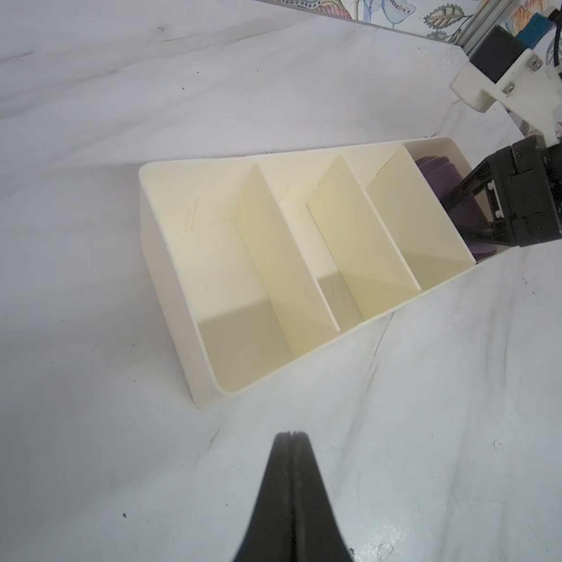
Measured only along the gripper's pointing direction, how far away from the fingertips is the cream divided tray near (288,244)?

11.9 cm.

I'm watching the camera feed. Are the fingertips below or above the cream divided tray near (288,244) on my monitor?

Below.

